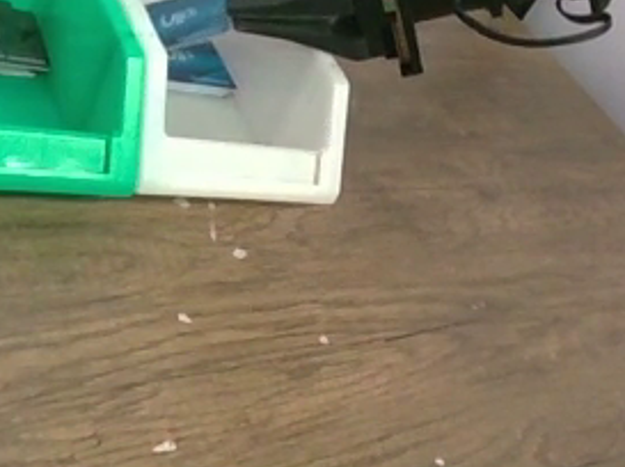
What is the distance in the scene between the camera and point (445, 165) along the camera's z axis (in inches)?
25.46

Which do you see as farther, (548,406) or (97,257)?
(548,406)

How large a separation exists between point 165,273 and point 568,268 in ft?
0.99

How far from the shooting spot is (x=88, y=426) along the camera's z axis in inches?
14.52

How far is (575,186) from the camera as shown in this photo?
2.339 feet

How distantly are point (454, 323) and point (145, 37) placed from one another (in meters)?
0.23

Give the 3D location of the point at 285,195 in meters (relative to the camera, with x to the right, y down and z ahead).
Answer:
(-0.014, -0.020, 0.490)

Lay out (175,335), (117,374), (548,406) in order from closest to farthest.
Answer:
(117,374) → (175,335) → (548,406)

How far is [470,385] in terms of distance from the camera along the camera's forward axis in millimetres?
489

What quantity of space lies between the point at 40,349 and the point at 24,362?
1.1 centimetres

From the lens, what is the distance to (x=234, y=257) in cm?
48.1

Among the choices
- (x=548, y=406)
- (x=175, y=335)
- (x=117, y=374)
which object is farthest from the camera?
(x=548, y=406)

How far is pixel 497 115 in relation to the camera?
0.74m

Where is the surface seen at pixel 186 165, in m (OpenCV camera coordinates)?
(-0.062, -0.033, 0.452)

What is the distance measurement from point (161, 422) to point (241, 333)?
0.240ft

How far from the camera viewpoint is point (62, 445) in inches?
14.13

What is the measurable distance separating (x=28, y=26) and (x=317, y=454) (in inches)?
11.52

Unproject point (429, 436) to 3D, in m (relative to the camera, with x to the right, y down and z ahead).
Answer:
(0.059, 0.103, 0.448)

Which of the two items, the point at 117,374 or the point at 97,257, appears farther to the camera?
the point at 97,257

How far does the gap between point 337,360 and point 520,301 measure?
164 millimetres

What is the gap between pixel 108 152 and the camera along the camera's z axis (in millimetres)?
428

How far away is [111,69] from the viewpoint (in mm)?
437
